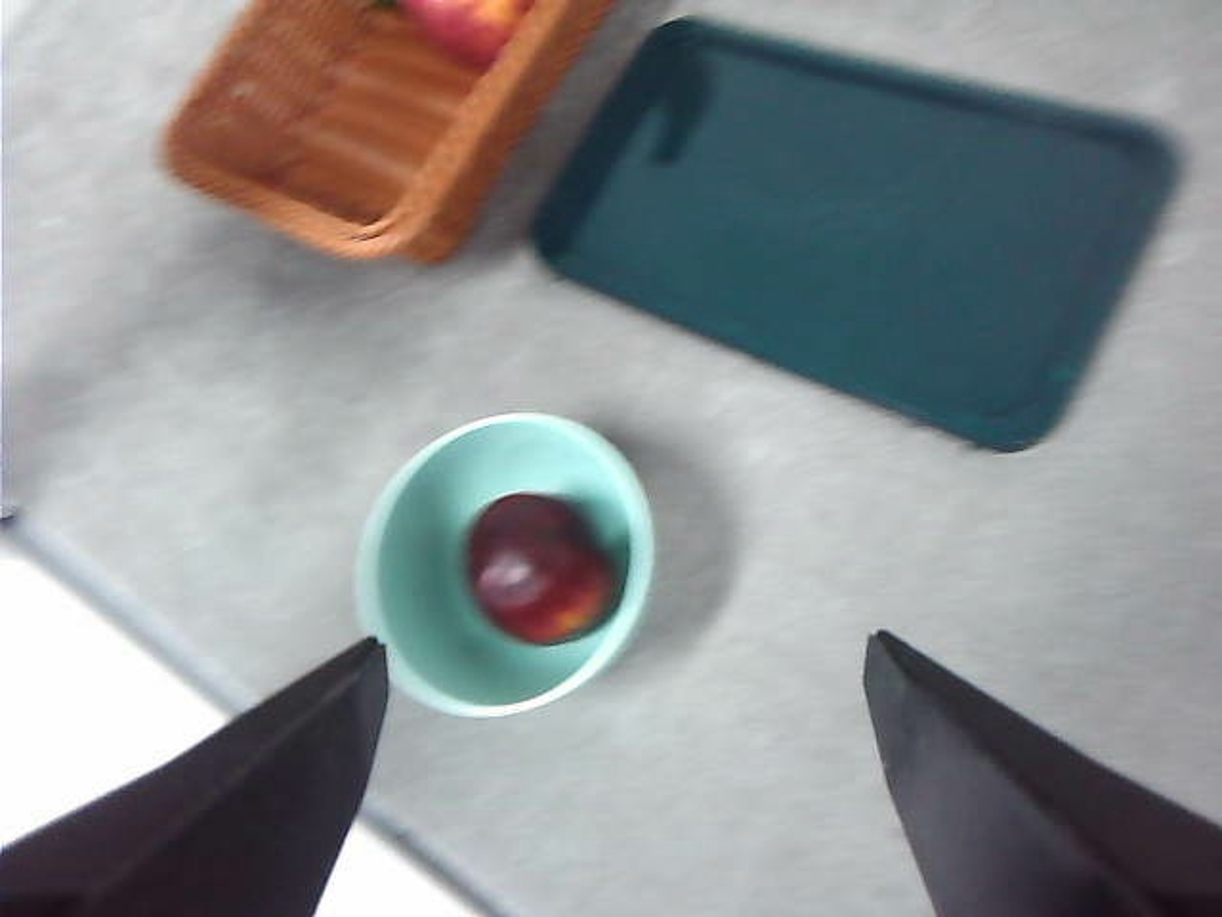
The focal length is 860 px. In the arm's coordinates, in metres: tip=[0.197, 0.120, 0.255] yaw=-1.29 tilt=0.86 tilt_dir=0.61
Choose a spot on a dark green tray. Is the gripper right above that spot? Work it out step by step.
Dark green tray: at (913, 239)
Going straight down, the gripper lands at: (836, 780)
Offset right in the picture ~ 0.055 m
Offset up in the picture ~ 0.224 m
Picture right, in the arm's axes = (cos(yaw), sin(yaw)) = (cos(-1.29), sin(-1.29)) = (0.277, -0.961)
Picture up, in the arm's axes = (-sin(yaw), cos(yaw)) = (0.961, 0.277)
Move = offset right * picture right + offset up * picture up = 0.055 * (0.277, -0.961) + 0.224 * (0.961, 0.277) = (0.230, 0.009) m
Target = tip + move = (0.197, 0.120) + (0.230, 0.009) = (0.427, 0.129) m
Distance to move = sqrt(0.230**2 + 0.009**2) = 0.230 m
Lined up (within 0.02 m)? 0.230 >= 0.02, so no
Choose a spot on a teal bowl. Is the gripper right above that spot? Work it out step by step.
Teal bowl: at (451, 660)
Going straight down, the gripper lands at: (836, 780)
Offset right in the picture ~ -0.139 m
Offset up in the picture ~ 0.042 m
Picture right, in the arm's axes = (cos(yaw), sin(yaw)) = (cos(-1.29), sin(-1.29)) = (0.277, -0.961)
Picture up, in the arm's axes = (-sin(yaw), cos(yaw)) = (0.961, 0.277)
Move = offset right * picture right + offset up * picture up = -0.139 * (0.277, -0.961) + 0.042 * (0.961, 0.277) = (0.002, 0.145) m
Target = tip + move = (0.197, 0.120) + (0.002, 0.145) = (0.199, 0.265) m
Distance to move = sqrt(0.002**2 + 0.145**2) = 0.145 m
Lined up (within 0.02 m)? 0.145 >= 0.02, so no
